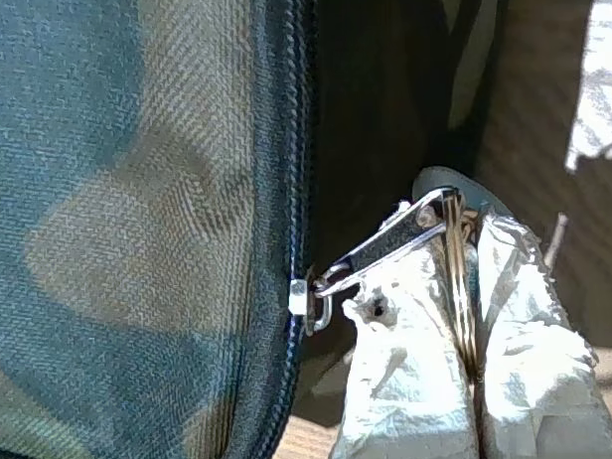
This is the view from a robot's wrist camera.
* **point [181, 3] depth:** 10.2 cm
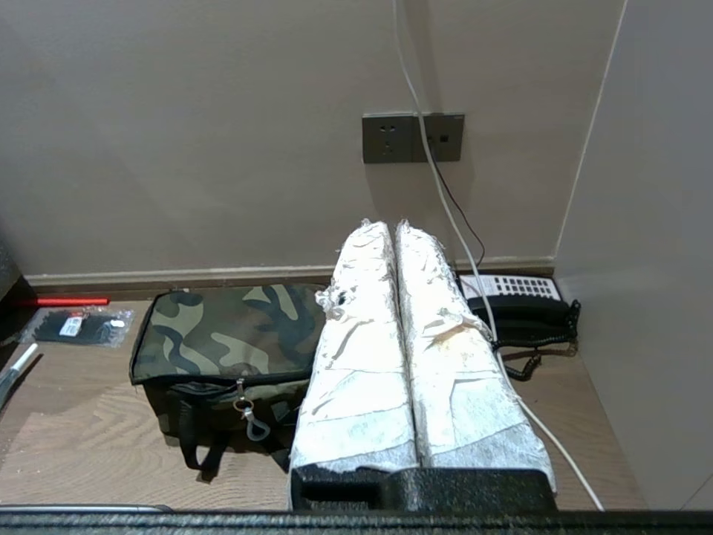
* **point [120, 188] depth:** 91.3 cm
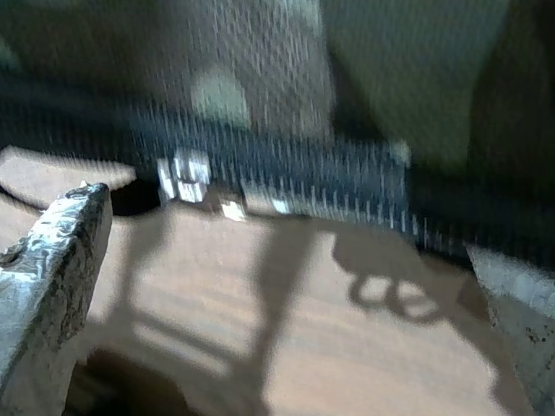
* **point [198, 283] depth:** 28.6 cm
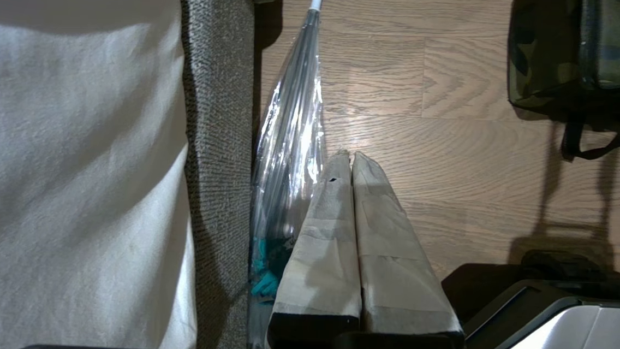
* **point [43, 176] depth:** 12.7 cm
